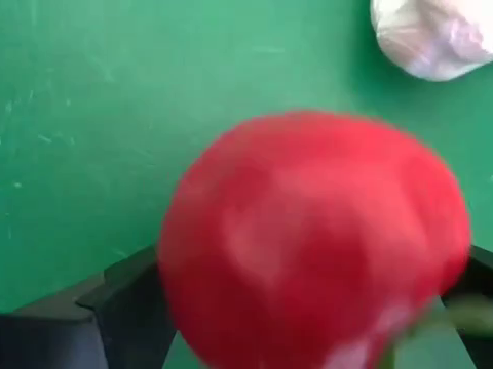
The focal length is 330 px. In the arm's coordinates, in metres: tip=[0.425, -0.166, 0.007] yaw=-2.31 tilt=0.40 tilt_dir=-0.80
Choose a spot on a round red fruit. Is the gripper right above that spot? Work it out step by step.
Round red fruit: pixel (314, 226)
Where the gripper would land: (317, 243)
Offset right in the picture ≈ -0.006 m
Offset up in the picture ≈ 0.009 m
Picture right, in the arm's axes = (cos(yaw), sin(yaw)) = (cos(-2.31), sin(-2.31)) = (-0.674, -0.739)
Picture up, in the arm's axes = (-sin(yaw), cos(yaw)) = (0.739, -0.674)
Move = offset right × picture right + offset up × picture up = -0.006 × (-0.674, -0.739) + 0.009 × (0.739, -0.674) = (0.011, -0.002) m
New position = tip + move = (0.425, -0.166) + (0.011, -0.002) = (0.436, -0.168) m
Length of the move = √(0.011² + (-0.002)²) = 0.011 m
Lined up (within 0.02 m)? 0.011 < 0.02, so yes
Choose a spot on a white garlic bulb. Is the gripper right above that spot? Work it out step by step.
White garlic bulb: pixel (465, 37)
Where the gripper would land: (317, 243)
Offset right in the picture ≈ 0.034 m
Offset up in the picture ≈ 0.055 m
Picture right, in the arm's axes = (cos(yaw), sin(yaw)) = (cos(-2.31), sin(-2.31)) = (-0.674, -0.739)
Picture up, in the arm's axes = (-sin(yaw), cos(yaw)) = (0.739, -0.674)
Move = offset right × picture right + offset up × picture up = 0.034 × (-0.674, -0.739) + 0.055 × (0.739, -0.674) = (0.018, -0.062) m
New position = tip + move = (0.425, -0.166) + (0.018, -0.062) = (0.443, -0.228) m
Length of the move = √(0.018² + (-0.062)²) = 0.065 m
Lined up (within 0.02 m)? 0.065 ≥ 0.02, so no
